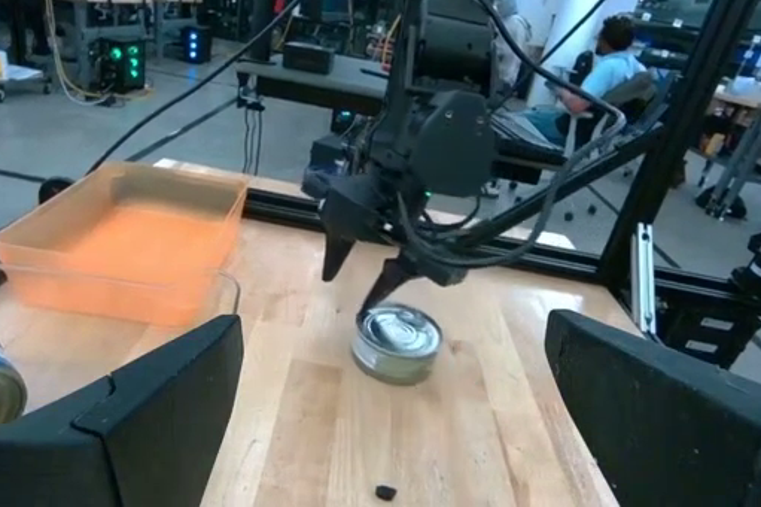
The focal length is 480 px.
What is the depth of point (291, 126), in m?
3.999
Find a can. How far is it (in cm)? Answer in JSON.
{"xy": [395, 348], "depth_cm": 44.5}
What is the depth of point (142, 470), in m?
0.066
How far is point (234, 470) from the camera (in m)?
0.338
